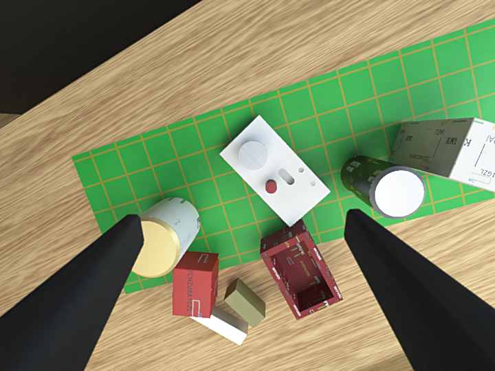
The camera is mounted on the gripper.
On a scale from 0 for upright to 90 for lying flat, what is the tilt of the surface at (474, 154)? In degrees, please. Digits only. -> 90
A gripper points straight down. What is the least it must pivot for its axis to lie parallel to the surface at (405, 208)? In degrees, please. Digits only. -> 90
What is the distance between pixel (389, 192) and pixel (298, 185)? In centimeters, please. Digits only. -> 13
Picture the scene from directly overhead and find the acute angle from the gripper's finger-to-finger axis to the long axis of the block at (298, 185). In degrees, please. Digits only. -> 47
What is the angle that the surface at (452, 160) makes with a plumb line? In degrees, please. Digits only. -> 1
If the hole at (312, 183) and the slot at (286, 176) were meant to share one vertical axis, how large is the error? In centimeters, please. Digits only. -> 4
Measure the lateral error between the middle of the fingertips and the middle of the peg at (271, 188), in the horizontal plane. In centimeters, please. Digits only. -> 3
